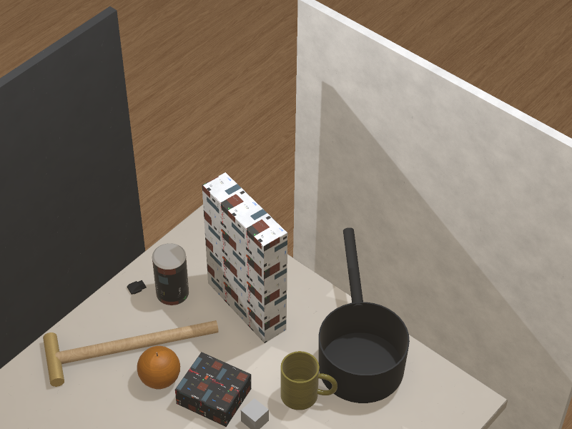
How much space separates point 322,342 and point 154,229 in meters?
1.525

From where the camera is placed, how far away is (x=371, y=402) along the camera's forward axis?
7.675 feet

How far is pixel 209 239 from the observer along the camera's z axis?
7.902 ft

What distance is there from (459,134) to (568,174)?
250 mm

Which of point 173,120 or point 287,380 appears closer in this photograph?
point 287,380

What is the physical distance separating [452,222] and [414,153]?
177 mm

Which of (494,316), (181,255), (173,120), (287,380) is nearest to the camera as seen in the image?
(287,380)

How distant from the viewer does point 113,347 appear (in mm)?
2393

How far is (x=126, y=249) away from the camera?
2988 millimetres

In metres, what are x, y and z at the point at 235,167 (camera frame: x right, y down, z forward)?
(-0.162, -0.150, 3.992)

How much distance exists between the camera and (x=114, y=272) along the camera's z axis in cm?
299.6

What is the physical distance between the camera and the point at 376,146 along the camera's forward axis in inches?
105.88

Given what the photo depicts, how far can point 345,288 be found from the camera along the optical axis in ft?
10.212

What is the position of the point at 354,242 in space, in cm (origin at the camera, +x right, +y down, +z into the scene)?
(13.5, 5.6, 245.1)

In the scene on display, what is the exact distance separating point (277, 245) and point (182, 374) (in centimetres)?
34.0

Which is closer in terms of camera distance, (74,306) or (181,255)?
(181,255)

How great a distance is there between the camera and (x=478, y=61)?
4344 millimetres
